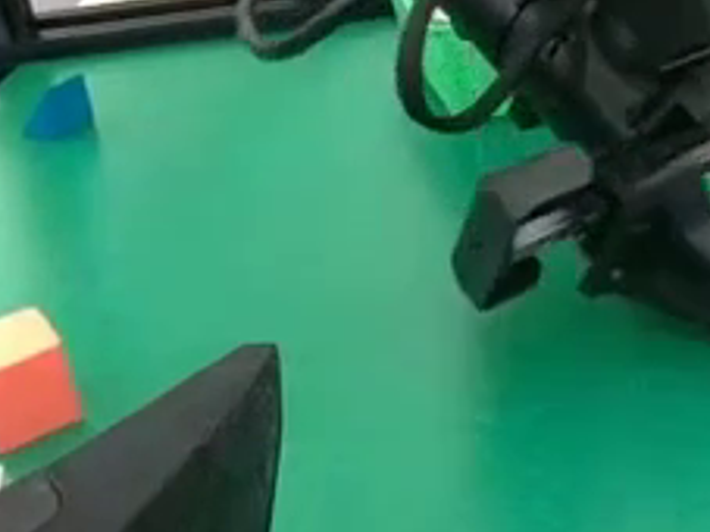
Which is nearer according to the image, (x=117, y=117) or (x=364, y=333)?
(x=364, y=333)

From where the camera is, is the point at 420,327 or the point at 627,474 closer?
the point at 627,474

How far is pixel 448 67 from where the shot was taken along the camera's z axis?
0.482m

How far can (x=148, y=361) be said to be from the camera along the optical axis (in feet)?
1.205

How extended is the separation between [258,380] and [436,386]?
0.779 ft

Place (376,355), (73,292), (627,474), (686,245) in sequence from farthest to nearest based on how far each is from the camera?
(73,292) > (376,355) > (686,245) > (627,474)

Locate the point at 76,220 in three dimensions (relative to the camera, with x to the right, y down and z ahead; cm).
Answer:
(-12.5, -2.1, 47.0)

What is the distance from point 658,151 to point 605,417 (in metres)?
0.089

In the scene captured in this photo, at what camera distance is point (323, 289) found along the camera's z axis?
0.392m

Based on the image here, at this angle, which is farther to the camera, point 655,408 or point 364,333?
point 364,333

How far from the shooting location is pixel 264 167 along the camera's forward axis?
0.494 m

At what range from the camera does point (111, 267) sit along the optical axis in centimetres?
42.8

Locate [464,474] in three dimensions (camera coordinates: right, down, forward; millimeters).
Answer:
(32, 59, 294)

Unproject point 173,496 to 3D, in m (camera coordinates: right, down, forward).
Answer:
(-0.013, 0.017, 0.076)

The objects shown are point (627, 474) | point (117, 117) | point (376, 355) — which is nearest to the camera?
point (627, 474)

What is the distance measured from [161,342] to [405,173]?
0.146 m

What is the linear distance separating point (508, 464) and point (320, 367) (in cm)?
8.1

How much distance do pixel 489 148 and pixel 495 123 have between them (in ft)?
0.080

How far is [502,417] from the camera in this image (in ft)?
1.021

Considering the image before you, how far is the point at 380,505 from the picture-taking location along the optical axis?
0.288 m

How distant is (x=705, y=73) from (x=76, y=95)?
1.204ft

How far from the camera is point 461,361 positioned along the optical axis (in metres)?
0.340

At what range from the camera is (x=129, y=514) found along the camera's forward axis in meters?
0.070
